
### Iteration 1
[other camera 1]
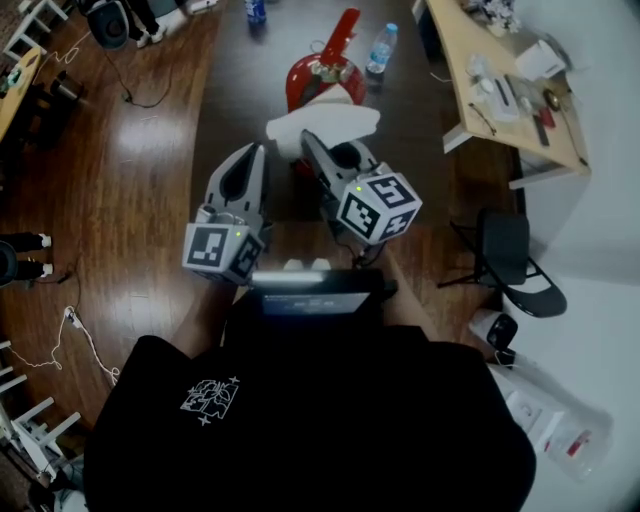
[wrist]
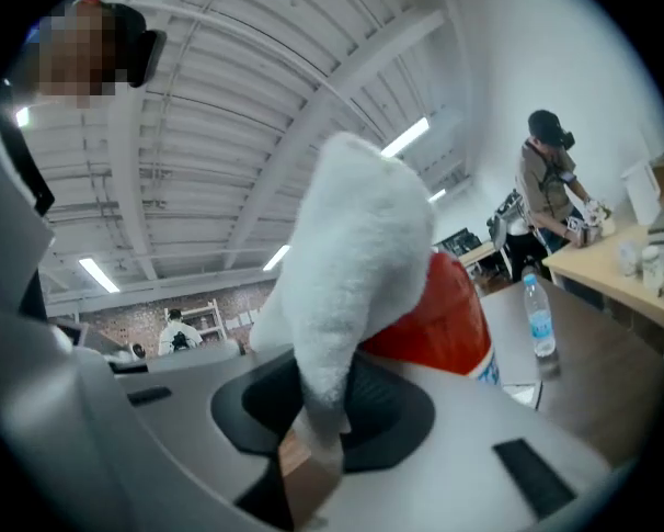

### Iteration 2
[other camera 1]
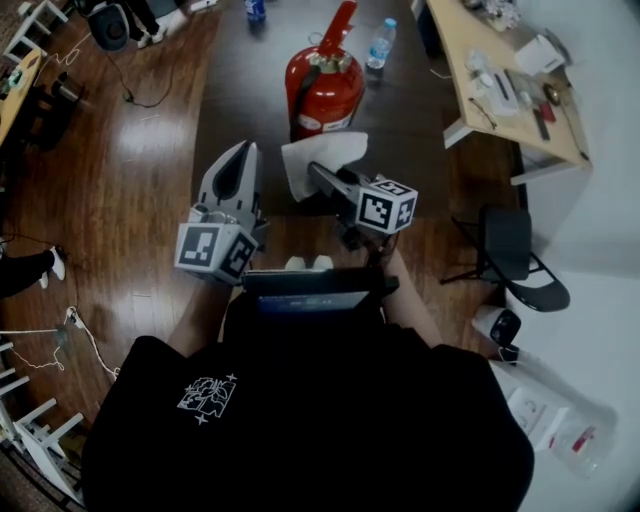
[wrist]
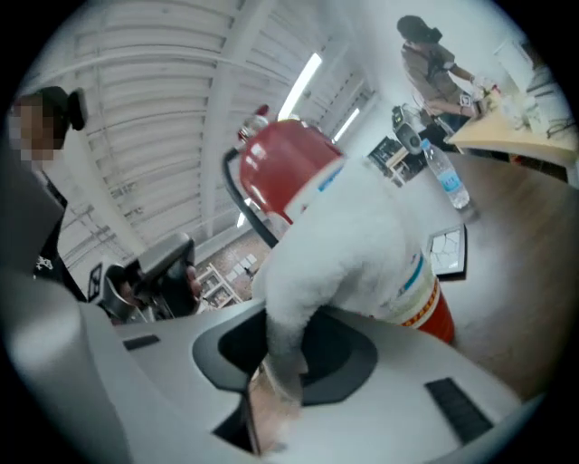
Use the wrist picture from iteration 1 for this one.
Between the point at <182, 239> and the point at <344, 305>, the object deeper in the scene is the point at <182, 239>.
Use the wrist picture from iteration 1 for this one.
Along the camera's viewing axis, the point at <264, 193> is 2.01 m out.
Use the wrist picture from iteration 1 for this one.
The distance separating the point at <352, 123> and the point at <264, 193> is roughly 1.52 m.
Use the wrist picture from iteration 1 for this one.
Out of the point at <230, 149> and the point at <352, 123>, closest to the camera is the point at <230, 149>.
